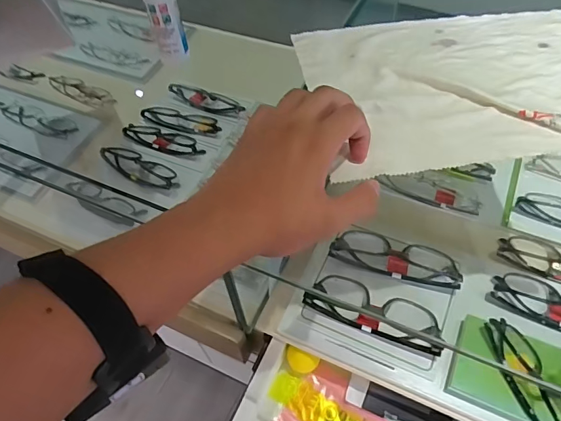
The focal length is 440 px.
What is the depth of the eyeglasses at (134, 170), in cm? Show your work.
Endpoints: (100, 148), (178, 186)
Actual size ≈ 12.6 cm
Size in the image = √((178 - 100)² + (186 - 148)²) = 87 px
Distance = focal length · actual size / size in the image = 440 · 12.6 / 87 = 63.7 cm
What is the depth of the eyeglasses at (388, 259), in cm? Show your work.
Endpoints: (330, 244), (463, 279)
Actual size ≈ 16.4 cm
Size in the image = √((463 - 330)² + (279 - 244)²) = 138 px
Distance = focal length · actual size / size in the image = 440 · 16.4 / 138 = 52.3 cm
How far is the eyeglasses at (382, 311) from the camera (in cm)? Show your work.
Endpoints: (303, 297), (442, 349)
Actual size ≈ 16.5 cm
Size in the image = √((442 - 303)² + (349 - 297)²) = 148 px
Distance = focal length · actual size / size in the image = 440 · 16.5 / 148 = 49.1 cm
